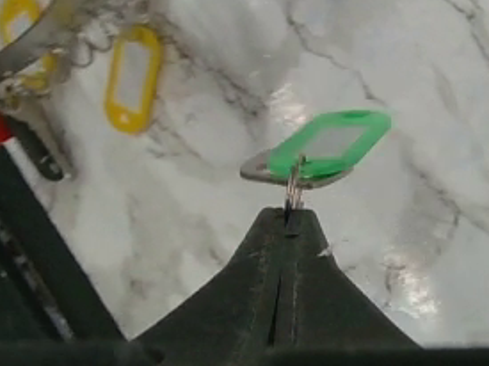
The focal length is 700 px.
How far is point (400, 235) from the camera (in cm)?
28.2
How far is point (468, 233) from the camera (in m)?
0.275
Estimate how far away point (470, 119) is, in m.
0.271
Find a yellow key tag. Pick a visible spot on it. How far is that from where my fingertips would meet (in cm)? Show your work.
Where the fingertips would meet: pixel (288, 224), depth ≈ 14.9 cm
Yellow key tag: pixel (137, 55), depth ≈ 30.4 cm
Ahead = object depth - fingertip depth = 30.4 - 14.9 = 15.5 cm
Right of the fingertips ≈ -7.2 cm
Down from the fingertips ≈ -5.3 cm
Distance = √(ahead² + right² + down²) = √(15.5² + (-7.2)² + (-5.3)²) = 17.9 cm
